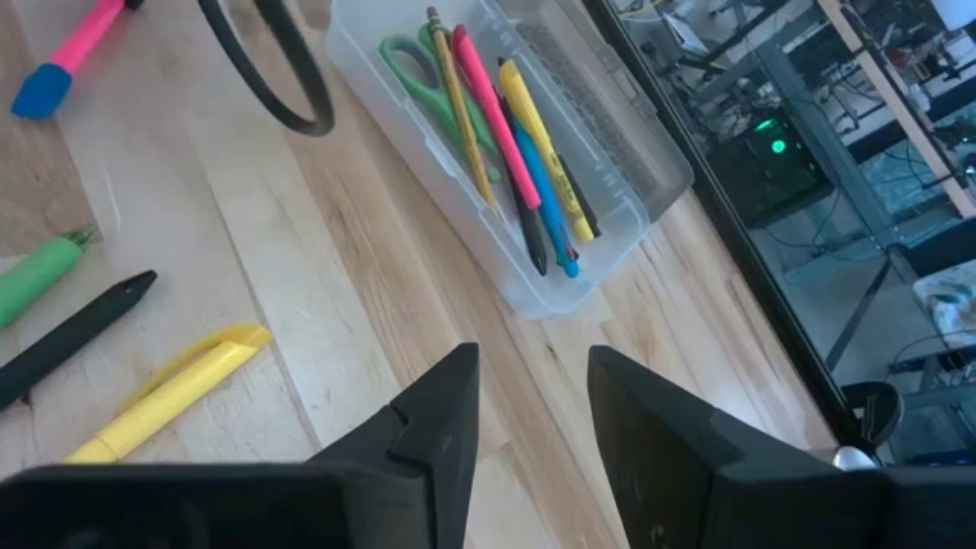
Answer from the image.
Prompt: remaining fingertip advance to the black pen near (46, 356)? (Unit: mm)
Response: 41 mm or so.

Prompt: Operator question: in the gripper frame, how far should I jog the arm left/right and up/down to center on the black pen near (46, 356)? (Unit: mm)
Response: To line the gripper up with the black pen near (46, 356) in its own frame, it should move 151 mm to the left and 22 mm down.

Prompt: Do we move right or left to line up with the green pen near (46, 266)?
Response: It's left for the green pen near (46, 266).

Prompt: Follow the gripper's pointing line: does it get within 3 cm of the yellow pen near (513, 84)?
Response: nope

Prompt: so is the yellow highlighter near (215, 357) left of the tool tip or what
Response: yep

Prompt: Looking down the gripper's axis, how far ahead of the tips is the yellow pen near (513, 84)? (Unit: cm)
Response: Looks like 26.5 cm.

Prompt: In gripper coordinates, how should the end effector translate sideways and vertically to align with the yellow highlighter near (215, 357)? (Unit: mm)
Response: The gripper should go 111 mm to the left and 35 mm down.

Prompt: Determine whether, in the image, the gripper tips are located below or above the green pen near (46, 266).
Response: The gripper tips appear below the green pen near (46, 266) in the image.

